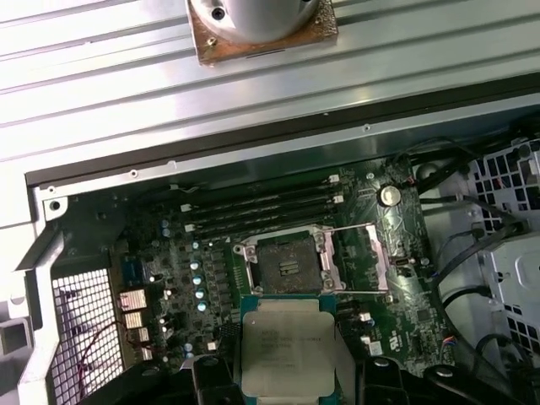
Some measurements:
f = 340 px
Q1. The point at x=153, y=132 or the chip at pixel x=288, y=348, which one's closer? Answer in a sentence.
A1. Of the two, the chip at pixel x=288, y=348 and the point at x=153, y=132, the one nearest the camera is the chip at pixel x=288, y=348.

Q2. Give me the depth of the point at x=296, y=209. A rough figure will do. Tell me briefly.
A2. The point at x=296, y=209 sits 34 centimetres from the camera.

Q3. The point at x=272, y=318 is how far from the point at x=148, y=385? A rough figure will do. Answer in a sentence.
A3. In the real scene, the point at x=148, y=385 and the point at x=272, y=318 are separated by 7 centimetres, point to point.

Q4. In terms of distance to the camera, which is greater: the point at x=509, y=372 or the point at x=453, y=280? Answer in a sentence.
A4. Given the point at x=509, y=372 and the point at x=453, y=280, the farther one from the lens is the point at x=453, y=280.

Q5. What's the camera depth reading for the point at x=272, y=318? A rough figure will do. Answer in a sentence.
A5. From where the picture was taken, the point at x=272, y=318 is about 15 centimetres away.

